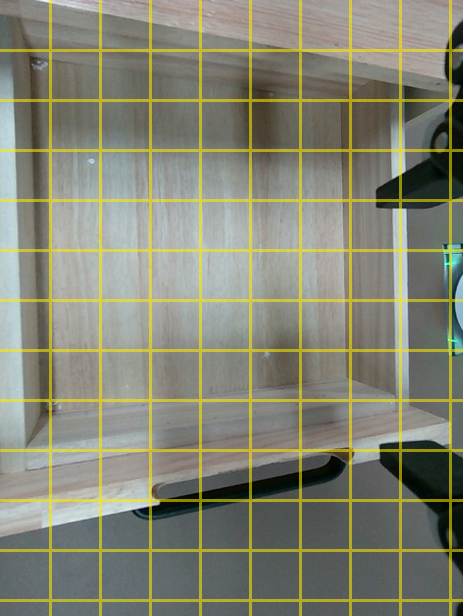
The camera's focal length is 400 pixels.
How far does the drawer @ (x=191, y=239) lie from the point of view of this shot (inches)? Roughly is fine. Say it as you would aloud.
Thirteen inches.
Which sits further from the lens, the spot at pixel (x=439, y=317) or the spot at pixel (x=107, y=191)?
The spot at pixel (x=439, y=317).
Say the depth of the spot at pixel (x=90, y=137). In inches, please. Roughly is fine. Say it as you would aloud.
Twelve inches.
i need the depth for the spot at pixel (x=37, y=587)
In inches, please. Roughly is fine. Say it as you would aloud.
Twenty inches.
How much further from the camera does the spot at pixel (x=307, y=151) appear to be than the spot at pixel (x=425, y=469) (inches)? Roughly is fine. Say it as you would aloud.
Nine inches.
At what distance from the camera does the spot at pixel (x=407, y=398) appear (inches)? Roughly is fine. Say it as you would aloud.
Twelve inches.
